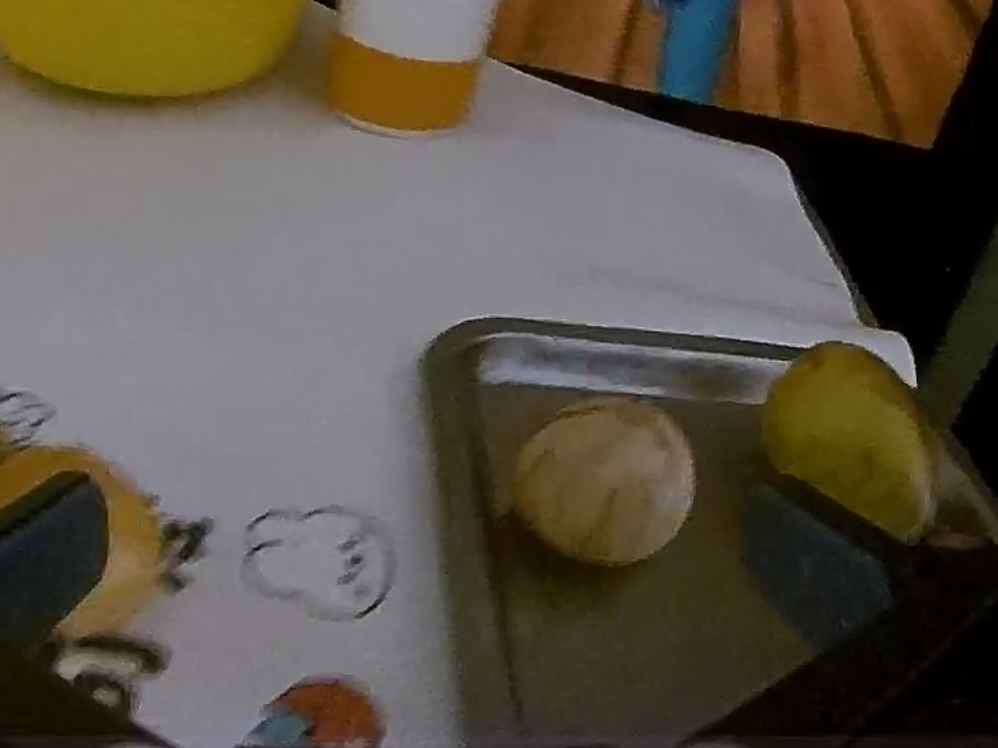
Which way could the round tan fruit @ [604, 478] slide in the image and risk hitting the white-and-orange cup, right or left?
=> Left
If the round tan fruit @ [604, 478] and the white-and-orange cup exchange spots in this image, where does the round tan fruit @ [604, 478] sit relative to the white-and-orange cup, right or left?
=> Left
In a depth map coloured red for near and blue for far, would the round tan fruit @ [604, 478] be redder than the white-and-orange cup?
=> Yes
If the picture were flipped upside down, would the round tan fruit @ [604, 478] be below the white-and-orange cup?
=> No
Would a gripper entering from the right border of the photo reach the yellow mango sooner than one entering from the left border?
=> Yes
